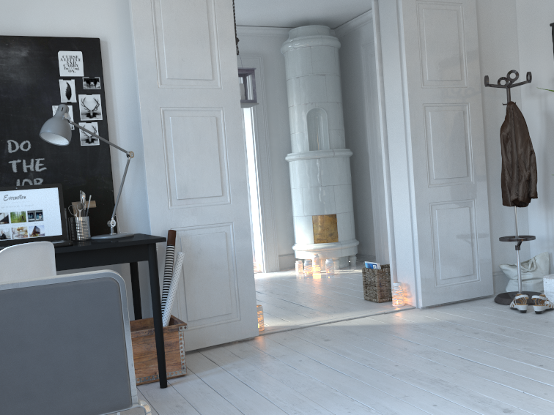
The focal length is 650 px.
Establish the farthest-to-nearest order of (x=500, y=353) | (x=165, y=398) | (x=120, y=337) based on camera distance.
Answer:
1. (x=500, y=353)
2. (x=165, y=398)
3. (x=120, y=337)

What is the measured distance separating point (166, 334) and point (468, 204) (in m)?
2.57

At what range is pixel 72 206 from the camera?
3.59 meters

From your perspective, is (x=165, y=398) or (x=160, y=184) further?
(x=160, y=184)

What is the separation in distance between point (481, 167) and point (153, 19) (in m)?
2.62

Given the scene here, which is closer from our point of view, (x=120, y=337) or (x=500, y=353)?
(x=120, y=337)

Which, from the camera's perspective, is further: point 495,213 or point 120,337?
point 495,213

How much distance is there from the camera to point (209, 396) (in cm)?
307

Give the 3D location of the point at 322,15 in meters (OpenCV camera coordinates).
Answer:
(0.50, -2.10, 7.13)

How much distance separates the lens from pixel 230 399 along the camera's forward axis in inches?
118

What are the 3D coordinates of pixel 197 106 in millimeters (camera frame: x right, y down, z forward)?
(-483, -615, 3979)

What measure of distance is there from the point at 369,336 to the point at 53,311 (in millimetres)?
2791

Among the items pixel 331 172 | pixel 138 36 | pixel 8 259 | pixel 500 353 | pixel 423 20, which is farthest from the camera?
pixel 331 172

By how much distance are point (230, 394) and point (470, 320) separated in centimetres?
189

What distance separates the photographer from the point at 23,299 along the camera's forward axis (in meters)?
1.46

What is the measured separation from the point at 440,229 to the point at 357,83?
3.30 m

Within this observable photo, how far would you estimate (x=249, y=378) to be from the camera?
10.8ft

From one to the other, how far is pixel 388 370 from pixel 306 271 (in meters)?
3.66

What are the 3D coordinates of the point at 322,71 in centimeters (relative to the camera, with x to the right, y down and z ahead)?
(50, -151, 721)

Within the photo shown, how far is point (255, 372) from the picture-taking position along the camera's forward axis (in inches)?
134

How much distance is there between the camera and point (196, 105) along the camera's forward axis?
13.0 feet

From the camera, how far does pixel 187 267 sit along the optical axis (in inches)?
154

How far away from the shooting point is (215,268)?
4024 mm
